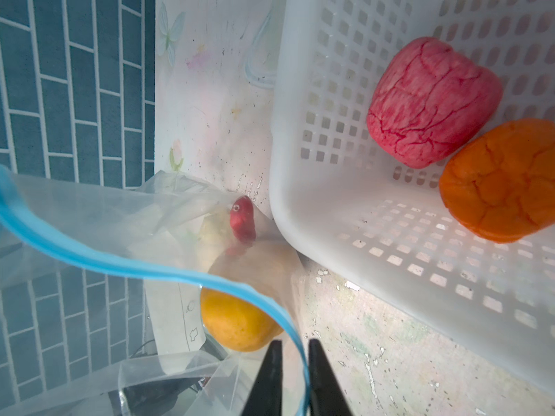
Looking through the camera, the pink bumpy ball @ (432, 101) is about 12.5cm away.
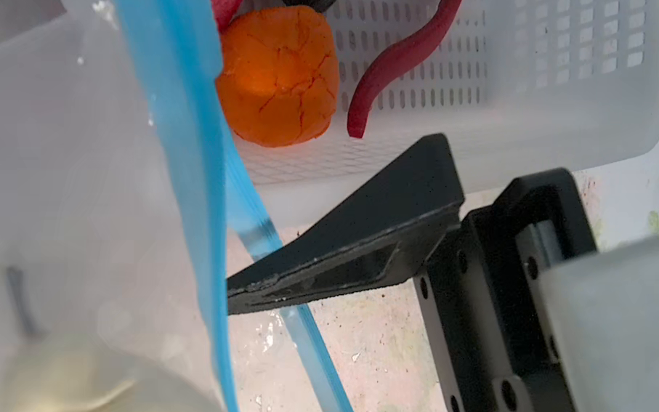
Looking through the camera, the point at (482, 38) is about 40.0cm away.
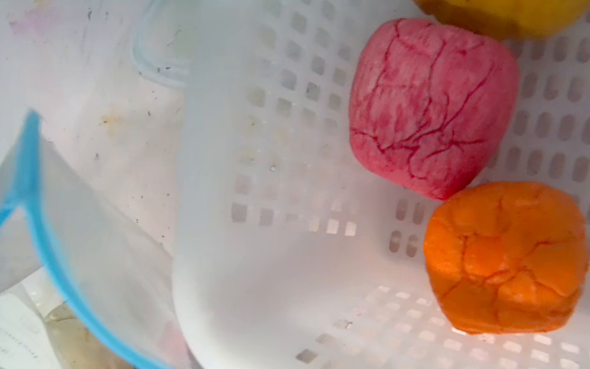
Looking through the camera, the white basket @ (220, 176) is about 16.5cm away.
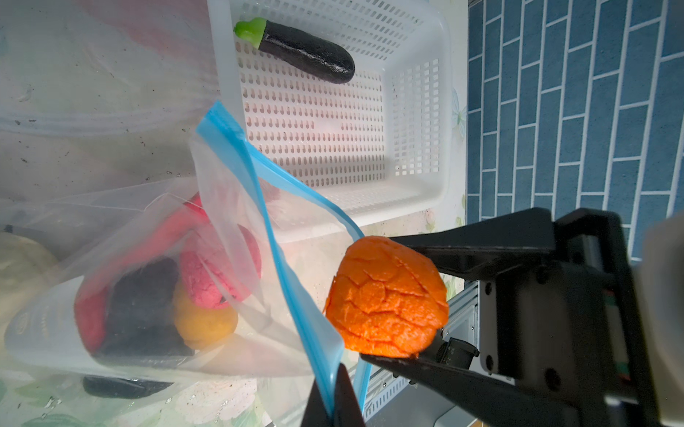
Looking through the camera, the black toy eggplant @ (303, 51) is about 32.0cm away.
